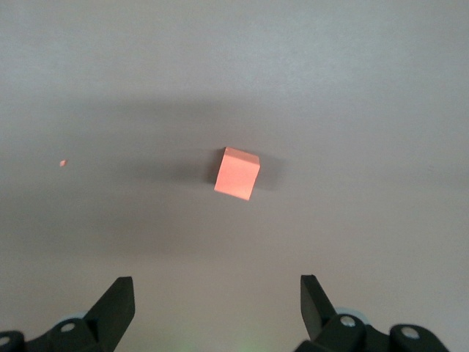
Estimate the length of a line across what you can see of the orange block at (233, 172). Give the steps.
Actual size ≈ 5.7 cm
Endpoints: (220, 168), (255, 179)
Size in pixels = √((255 − 220)² + (179 − 168)²) = 37 px
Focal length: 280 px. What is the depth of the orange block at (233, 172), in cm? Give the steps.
Depth = focal length × actual size / size in pixels = 280 × 5.7 / 37 = 43.1 cm
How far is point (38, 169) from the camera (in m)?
0.519
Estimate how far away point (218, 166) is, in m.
0.504
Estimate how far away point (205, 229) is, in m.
0.548
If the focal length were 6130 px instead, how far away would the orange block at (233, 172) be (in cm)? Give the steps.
Depth = focal length × actual size / size in pixels = 6130 × 5.7 / 37 = 944.4 cm
